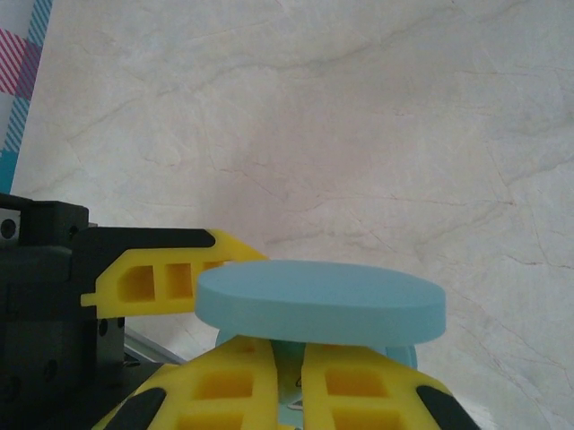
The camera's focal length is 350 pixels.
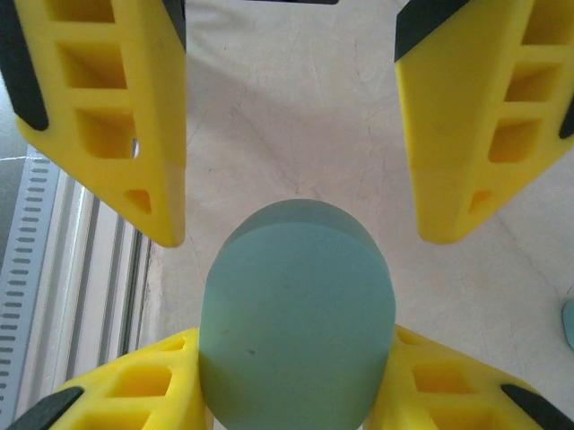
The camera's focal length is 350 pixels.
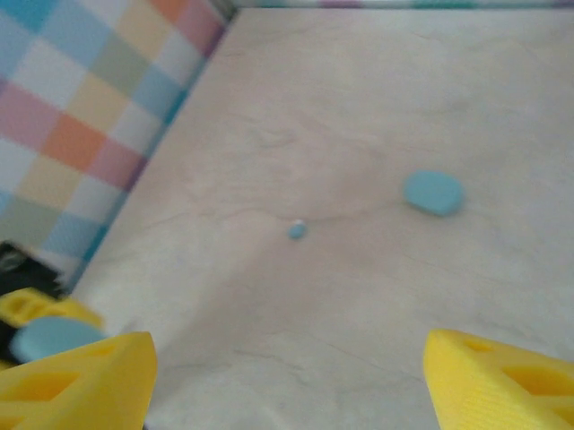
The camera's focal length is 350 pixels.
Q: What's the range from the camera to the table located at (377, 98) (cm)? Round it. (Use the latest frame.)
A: approx. 48 centimeters
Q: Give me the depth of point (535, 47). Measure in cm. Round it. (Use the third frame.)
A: approx. 39 centimeters
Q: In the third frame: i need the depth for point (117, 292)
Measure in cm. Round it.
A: approx. 64 centimeters
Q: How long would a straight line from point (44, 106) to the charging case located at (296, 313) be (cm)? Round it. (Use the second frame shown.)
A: approx. 6 centimeters
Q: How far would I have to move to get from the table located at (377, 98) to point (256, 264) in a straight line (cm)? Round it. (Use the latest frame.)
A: approx. 28 centimeters
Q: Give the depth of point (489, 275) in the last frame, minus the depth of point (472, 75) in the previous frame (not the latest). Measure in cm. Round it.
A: 26 centimeters
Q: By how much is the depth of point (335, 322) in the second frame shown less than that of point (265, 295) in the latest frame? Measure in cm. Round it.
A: 40 centimeters
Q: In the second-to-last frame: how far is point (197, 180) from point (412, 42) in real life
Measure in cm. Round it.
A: approx. 32 centimeters
